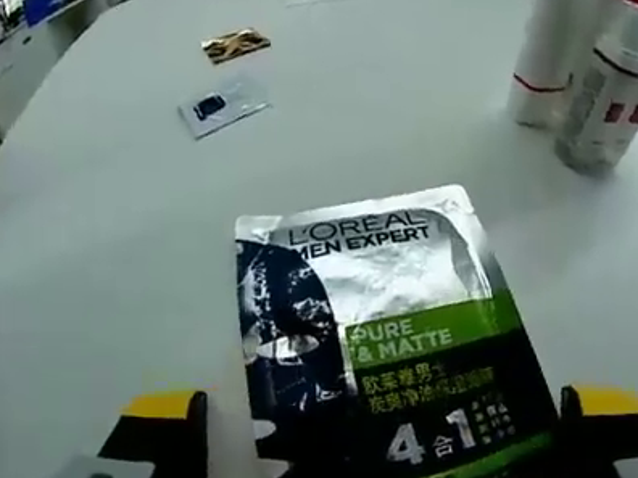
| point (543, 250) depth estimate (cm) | 14.8 |
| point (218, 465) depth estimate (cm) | 10.9 |
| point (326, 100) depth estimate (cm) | 23.6 |
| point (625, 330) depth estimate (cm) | 11.5 |
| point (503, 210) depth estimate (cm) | 16.5 |
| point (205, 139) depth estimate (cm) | 22.2 |
